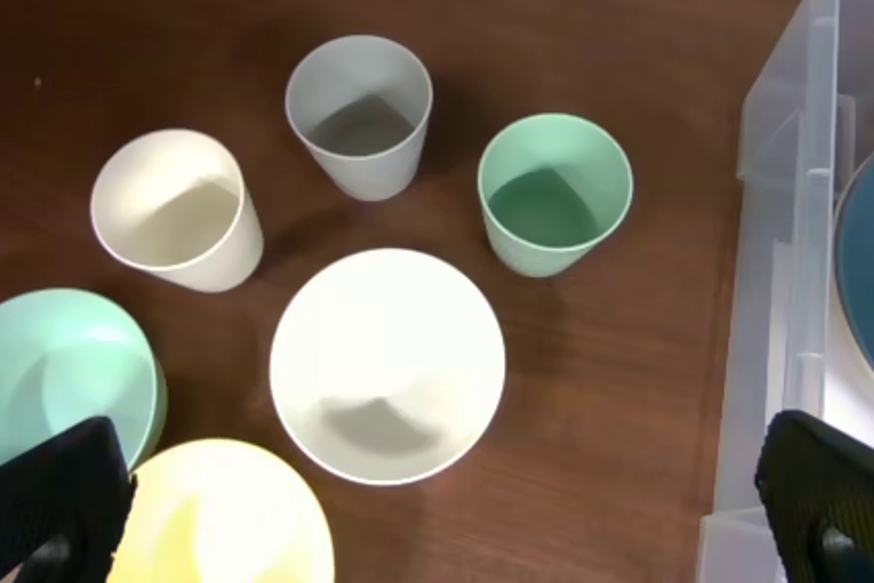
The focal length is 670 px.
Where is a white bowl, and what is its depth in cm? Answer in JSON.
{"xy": [390, 364], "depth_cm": 38.5}
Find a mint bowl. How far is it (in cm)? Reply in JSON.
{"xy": [35, 399], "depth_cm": 37.6}
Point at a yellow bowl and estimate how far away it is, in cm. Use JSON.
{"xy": [226, 512], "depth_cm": 35.4}
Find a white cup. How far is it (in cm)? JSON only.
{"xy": [173, 210], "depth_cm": 38.4}
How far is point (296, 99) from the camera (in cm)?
36.3
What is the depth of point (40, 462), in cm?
7.8
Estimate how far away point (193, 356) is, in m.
0.39
